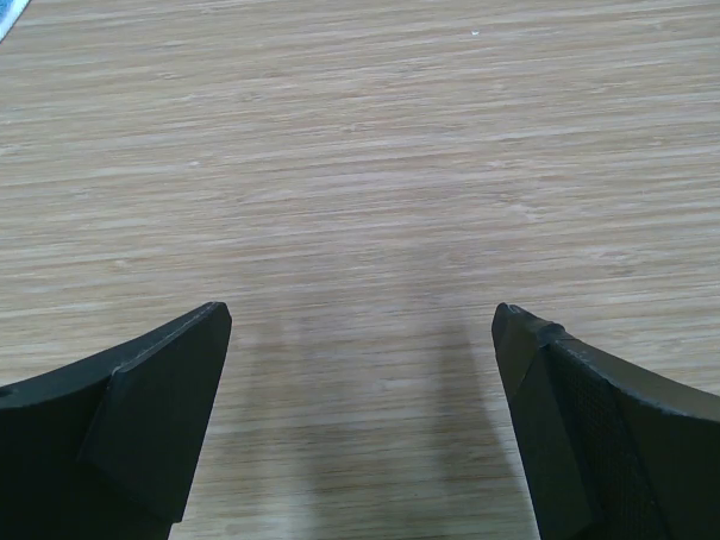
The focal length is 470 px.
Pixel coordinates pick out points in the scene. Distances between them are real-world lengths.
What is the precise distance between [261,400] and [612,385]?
13.2 centimetres

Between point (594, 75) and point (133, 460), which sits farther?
point (594, 75)

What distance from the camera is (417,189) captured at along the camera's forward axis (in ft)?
0.697

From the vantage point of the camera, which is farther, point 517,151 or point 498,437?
point 517,151

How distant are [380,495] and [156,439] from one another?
0.092 meters

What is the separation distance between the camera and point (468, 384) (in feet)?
0.587

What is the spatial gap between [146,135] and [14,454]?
0.204m

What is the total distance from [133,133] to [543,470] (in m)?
0.232

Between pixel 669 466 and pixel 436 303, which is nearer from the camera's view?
pixel 669 466

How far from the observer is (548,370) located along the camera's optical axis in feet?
0.354

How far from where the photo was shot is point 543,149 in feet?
0.712

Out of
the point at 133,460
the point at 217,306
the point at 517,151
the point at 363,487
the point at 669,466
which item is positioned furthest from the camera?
the point at 517,151

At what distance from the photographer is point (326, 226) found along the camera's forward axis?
0.682ft

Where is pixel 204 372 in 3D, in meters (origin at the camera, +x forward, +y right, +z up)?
(0.131, -0.044, -0.029)

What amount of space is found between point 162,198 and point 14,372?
0.094 m

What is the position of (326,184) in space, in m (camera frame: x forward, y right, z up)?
(0.216, -0.015, 0.039)

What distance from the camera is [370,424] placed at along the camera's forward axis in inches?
6.92

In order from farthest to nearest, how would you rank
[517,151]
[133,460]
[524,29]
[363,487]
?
1. [524,29]
2. [517,151]
3. [363,487]
4. [133,460]

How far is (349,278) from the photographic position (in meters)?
0.198

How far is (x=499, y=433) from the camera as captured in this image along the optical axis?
172 mm

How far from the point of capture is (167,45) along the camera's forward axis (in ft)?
0.840

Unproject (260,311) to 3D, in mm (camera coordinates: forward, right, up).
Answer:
(195, -42, -17)

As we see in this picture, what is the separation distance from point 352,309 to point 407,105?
0.109m
